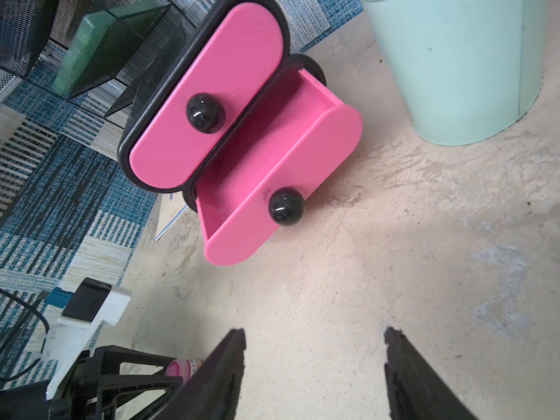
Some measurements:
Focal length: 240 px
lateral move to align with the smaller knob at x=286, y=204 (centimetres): 2.3 to the left
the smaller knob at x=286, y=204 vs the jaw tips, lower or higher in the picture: higher
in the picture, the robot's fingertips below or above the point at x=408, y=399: above
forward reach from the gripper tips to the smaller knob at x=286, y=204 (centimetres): 10.8
